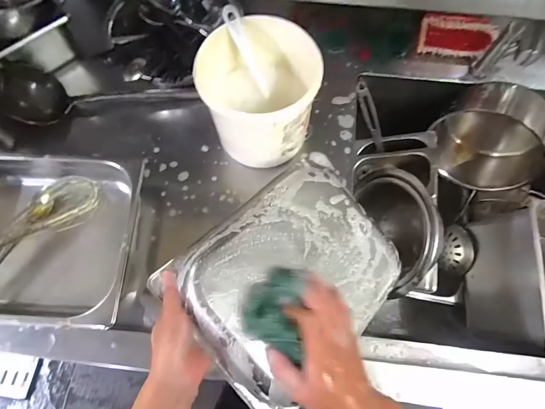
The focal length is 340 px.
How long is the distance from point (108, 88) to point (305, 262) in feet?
2.10

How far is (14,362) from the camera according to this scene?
1.24 metres

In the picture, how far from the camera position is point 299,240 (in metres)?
0.47

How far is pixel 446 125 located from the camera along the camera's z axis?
2.547 ft

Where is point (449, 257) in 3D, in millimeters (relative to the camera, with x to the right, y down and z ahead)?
(363, 108, 697)

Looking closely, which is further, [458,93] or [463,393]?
[463,393]

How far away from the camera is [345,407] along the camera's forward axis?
1.164ft

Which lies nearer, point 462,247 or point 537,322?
point 537,322

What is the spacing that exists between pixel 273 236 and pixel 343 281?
11.5 cm

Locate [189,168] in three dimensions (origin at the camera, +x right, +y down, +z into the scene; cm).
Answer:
(-15.4, -6.7, 62.9)

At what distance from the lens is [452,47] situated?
0.69 m

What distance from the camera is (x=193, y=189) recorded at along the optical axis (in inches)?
24.24

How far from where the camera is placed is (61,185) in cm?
59.5

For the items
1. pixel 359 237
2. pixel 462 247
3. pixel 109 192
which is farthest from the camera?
pixel 462 247

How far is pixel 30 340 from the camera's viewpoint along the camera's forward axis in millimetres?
508

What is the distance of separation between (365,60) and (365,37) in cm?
4.4

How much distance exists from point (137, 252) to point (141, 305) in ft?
0.29

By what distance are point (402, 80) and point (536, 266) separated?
1.387 ft

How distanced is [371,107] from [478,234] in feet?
1.11

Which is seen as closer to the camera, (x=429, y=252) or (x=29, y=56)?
(x=429, y=252)

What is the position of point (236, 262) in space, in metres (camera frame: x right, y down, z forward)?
(-0.045, 0.073, 0.428)

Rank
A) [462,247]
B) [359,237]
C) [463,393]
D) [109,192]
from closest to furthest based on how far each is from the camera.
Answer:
[359,237]
[109,192]
[462,247]
[463,393]

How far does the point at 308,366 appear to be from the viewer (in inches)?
14.50
